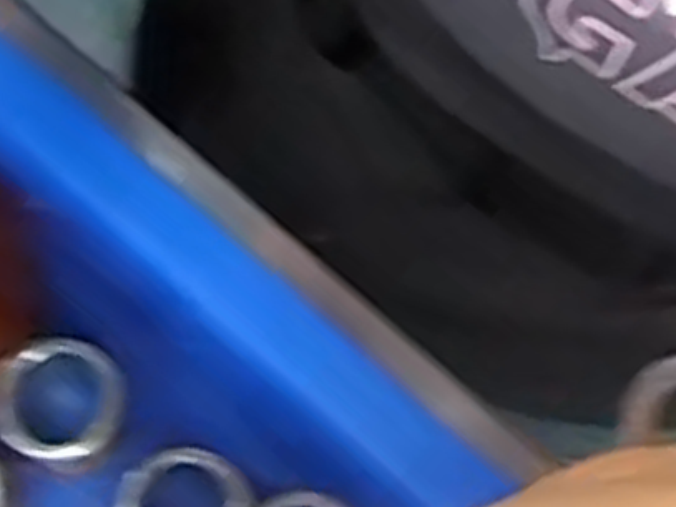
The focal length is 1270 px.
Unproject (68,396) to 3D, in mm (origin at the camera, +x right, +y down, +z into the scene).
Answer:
(-51, 27, 239)

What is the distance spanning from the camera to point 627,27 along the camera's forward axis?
22.3 cm

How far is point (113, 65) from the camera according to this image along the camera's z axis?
0.466 meters

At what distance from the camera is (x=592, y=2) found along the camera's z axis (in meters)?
0.225

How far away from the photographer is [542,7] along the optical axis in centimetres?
23.3

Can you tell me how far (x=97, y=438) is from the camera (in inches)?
9.33

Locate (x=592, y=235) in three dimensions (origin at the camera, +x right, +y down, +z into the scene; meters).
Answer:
(0.066, -0.005, 0.340)

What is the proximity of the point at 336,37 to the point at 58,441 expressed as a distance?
0.525 ft

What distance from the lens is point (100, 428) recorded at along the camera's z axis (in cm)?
23.7

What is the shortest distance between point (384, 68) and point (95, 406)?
0.489ft

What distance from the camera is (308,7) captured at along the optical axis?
360 millimetres

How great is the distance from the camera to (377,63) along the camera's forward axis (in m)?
0.350

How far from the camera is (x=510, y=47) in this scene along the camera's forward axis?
10.39 inches

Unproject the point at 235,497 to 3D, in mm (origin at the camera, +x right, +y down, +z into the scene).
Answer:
(-19, 46, 235)

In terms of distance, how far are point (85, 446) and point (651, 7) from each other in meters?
0.127

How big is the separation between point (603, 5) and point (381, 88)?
13.4 centimetres
